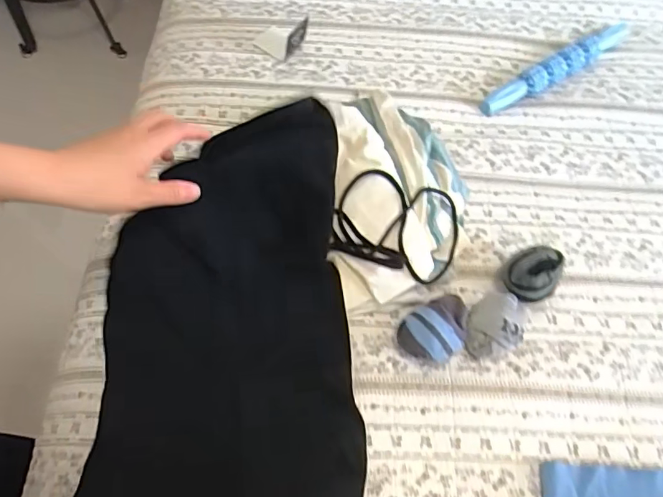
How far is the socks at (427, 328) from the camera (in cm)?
55.9
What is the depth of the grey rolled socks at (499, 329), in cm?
57.0
